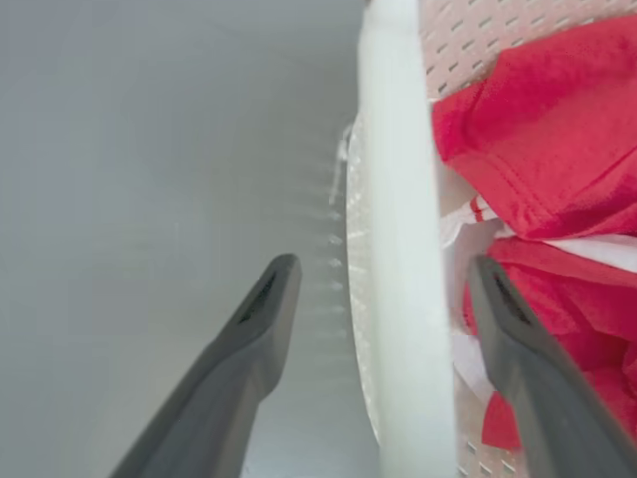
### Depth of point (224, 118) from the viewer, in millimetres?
200 millimetres.

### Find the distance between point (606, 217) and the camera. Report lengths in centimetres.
13.7 centimetres.

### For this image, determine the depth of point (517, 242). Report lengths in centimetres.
15.1 centimetres.

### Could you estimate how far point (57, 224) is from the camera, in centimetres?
18.7 centimetres.

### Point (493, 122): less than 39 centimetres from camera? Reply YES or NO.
YES.

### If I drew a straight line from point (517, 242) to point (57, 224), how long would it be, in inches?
7.2 inches.

